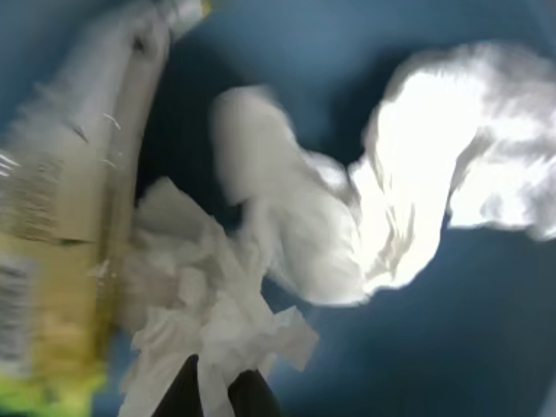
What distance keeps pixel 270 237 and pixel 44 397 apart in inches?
2.88

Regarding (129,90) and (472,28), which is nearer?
(129,90)

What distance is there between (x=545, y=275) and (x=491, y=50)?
0.056 metres

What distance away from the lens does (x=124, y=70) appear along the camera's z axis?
4.25 inches

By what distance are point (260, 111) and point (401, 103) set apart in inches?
1.43

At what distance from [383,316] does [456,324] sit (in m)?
0.021

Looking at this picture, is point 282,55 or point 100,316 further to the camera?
point 282,55

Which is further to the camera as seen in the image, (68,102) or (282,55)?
(282,55)

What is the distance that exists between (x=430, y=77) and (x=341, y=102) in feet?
0.122

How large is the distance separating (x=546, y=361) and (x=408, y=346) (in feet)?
0.112

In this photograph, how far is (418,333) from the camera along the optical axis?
138 mm

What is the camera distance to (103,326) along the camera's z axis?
0.117m

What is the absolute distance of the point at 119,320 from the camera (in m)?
0.123

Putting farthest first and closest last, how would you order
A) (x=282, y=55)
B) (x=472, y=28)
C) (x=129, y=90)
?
(x=282, y=55), (x=472, y=28), (x=129, y=90)

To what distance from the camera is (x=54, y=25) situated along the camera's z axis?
0.147m

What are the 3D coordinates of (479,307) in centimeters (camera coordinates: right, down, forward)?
(5.2, 2.6, 12.9)

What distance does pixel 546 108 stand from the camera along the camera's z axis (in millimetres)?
114

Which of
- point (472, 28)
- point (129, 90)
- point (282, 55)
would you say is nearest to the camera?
point (129, 90)

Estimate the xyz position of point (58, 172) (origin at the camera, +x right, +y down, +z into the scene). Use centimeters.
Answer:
(-5.3, -0.9, 10.9)

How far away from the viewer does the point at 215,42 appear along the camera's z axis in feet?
0.504

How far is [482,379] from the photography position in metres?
0.122

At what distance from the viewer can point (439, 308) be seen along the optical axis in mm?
137

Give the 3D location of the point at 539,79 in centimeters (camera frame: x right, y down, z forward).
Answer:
(5.9, -2.9, 11.6)
